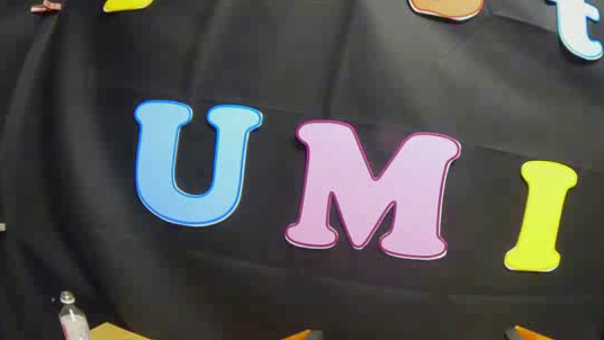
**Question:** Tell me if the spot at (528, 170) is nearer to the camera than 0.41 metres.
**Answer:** no

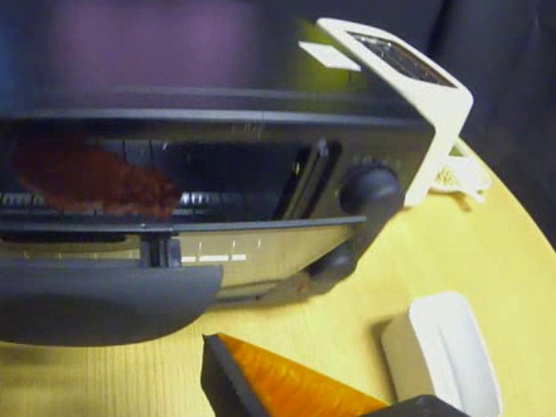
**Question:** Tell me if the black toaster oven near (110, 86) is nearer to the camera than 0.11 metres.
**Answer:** no

